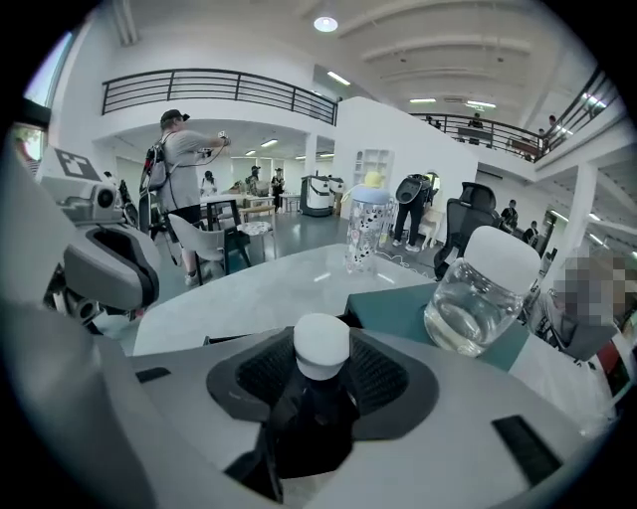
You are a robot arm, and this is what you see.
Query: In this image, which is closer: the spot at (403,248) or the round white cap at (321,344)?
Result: The round white cap at (321,344).
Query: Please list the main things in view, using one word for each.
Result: Cap, jar, bottle, table, chairs, people, railing, lights.
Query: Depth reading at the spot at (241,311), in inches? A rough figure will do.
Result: ~10 in.
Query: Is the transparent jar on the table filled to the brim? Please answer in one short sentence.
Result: No, the jar is only partly filled with clear liquid.
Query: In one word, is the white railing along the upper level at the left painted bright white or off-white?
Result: Black.
